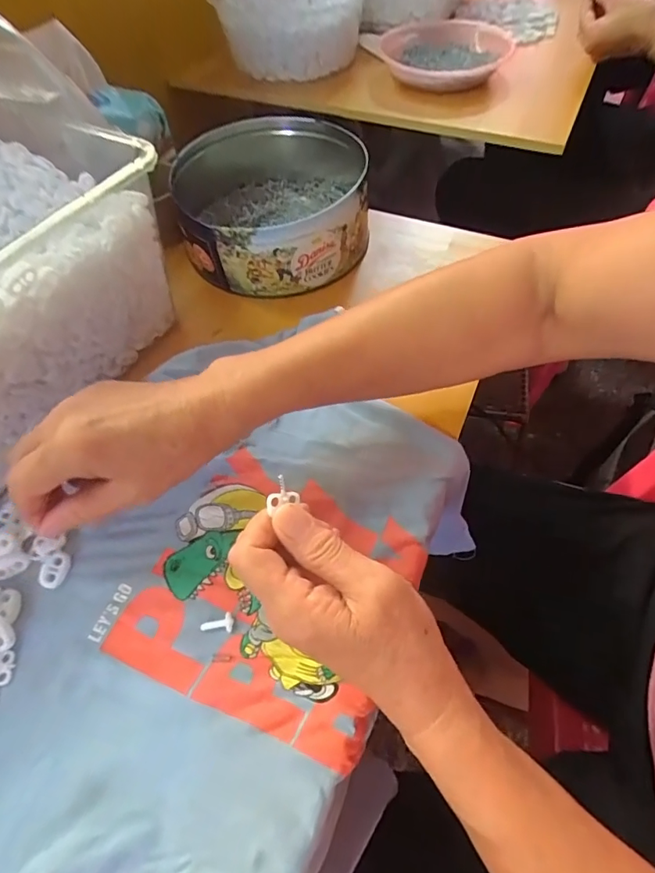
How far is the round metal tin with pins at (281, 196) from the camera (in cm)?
47.7
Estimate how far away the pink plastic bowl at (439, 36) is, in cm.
72.5
